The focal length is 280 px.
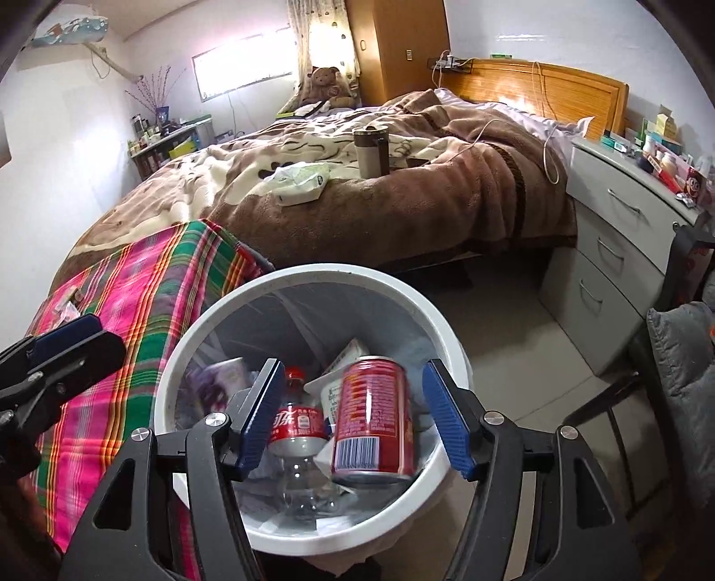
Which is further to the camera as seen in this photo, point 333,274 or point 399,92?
point 399,92

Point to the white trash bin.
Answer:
[313,286]

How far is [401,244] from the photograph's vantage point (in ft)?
1.84

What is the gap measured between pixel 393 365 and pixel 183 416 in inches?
7.02

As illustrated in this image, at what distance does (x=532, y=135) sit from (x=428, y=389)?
81.1 centimetres

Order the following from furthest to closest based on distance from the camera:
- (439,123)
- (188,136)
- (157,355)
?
1. (188,136)
2. (439,123)
3. (157,355)

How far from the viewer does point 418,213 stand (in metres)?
0.53

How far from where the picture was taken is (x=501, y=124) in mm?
602

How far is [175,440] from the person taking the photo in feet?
0.21

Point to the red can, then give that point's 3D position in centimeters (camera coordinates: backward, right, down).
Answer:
[373,425], at (-16.5, 1.5, 8.3)

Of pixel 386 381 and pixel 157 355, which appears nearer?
pixel 386 381

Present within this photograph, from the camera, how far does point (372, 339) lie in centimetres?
27.3

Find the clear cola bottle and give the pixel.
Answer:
[300,438]

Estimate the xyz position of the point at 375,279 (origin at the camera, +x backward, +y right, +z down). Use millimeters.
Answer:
(-236, 21, -15)

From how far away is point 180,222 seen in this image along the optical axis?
54.5 cm

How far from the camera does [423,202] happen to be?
52.9 centimetres

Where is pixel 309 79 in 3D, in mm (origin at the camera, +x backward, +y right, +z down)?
(-1830, -355, -1895)

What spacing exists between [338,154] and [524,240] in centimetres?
56.6

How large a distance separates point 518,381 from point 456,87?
171.9cm

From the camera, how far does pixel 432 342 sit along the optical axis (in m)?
0.20
